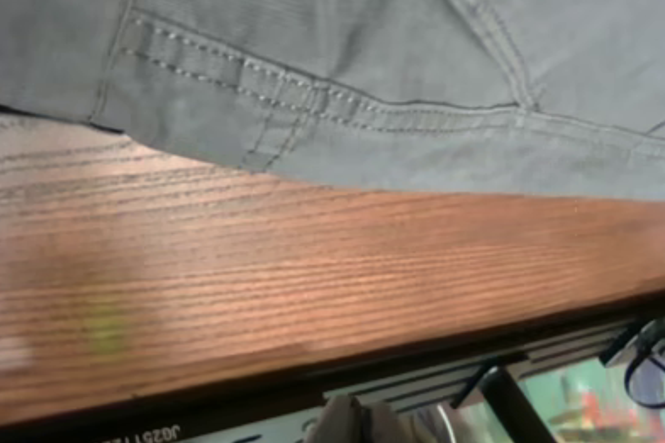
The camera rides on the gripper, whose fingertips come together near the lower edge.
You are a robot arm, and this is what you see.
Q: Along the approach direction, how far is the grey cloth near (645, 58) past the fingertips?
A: Roughly 17.5 cm.
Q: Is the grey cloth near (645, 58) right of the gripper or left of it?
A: Right.
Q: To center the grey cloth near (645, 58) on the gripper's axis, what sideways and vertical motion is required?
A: 12.3 cm right, 3.3 cm up.
